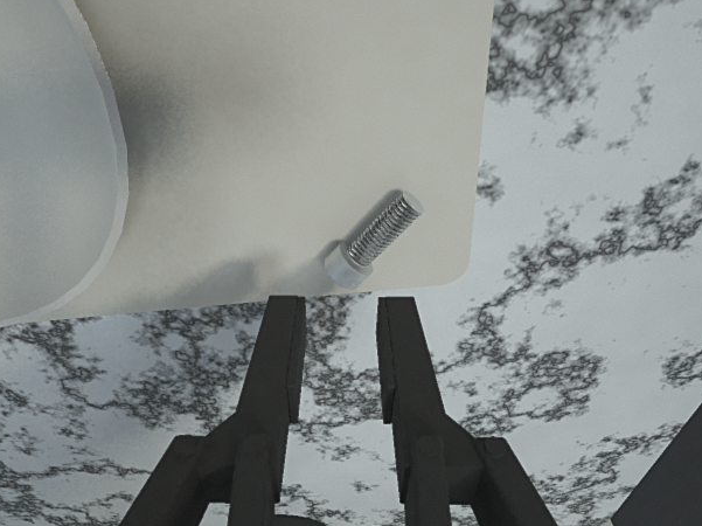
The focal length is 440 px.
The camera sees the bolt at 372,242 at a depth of 17.5 cm.
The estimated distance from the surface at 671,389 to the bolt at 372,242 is 22.5 cm.
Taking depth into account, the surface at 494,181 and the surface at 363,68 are 7.0 cm apart.
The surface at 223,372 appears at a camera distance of 24.4 cm.
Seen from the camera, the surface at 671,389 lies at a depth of 26.9 cm.
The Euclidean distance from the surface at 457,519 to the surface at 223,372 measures 26.0 cm.
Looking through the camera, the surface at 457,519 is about 37.4 cm away.
